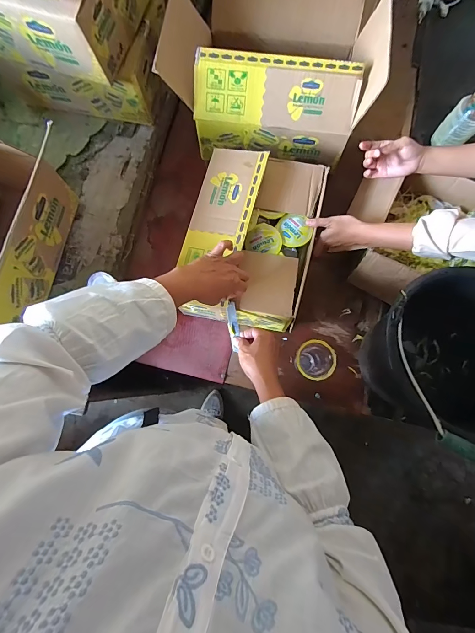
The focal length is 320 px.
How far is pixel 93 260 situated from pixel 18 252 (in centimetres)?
15.0

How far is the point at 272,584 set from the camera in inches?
8.44

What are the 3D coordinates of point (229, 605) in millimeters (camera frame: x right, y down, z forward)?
(-5, 179, 195)

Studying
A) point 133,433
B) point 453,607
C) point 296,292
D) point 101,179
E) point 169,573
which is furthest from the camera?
point 453,607

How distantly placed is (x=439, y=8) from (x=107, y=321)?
1.197m

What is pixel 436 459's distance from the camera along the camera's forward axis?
1.325m

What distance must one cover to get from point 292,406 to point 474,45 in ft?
3.640

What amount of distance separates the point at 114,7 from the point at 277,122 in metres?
0.355

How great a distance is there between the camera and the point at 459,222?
488 mm

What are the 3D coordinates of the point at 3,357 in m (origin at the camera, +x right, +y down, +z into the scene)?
(-0.212, 0.037, 0.286)

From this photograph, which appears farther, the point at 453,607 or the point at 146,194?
the point at 453,607

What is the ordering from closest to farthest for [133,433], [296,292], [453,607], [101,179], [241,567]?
1. [241,567]
2. [133,433]
3. [296,292]
4. [101,179]
5. [453,607]

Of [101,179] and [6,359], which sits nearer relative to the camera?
[6,359]

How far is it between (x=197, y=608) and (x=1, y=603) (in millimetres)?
101

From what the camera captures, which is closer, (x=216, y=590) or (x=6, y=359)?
(x=216, y=590)

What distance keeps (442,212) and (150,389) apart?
3.772 ft

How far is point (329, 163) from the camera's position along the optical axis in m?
0.723

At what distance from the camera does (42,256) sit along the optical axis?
25.10 inches

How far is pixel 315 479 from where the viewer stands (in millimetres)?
400

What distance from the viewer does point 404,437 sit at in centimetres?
135.4

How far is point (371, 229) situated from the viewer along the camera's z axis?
0.566m

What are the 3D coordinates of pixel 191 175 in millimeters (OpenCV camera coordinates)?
(-114, -346, 774)

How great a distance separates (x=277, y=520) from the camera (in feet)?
0.859
